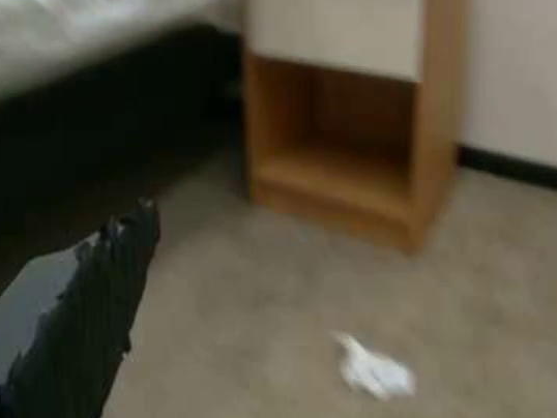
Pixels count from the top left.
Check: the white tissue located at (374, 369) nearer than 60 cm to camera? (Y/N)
N
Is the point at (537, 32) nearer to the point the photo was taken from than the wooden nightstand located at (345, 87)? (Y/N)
Y
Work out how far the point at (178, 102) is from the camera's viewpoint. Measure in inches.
The point at (178, 102) sits about 42.0 in away.
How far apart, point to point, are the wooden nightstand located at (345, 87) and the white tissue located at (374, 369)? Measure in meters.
Best guess: 0.678 m.
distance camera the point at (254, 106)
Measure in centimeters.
Approximately 111.5 cm.
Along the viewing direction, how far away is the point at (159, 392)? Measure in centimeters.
76.8 cm.
